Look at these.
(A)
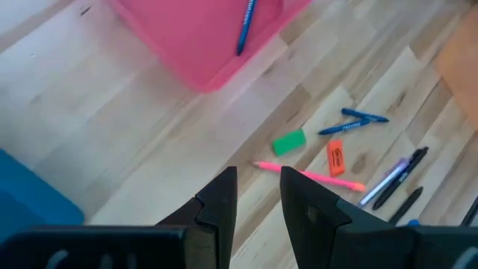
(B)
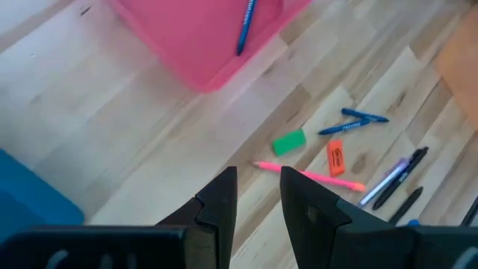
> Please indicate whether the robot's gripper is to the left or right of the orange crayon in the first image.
left
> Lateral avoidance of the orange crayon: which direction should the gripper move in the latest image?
left
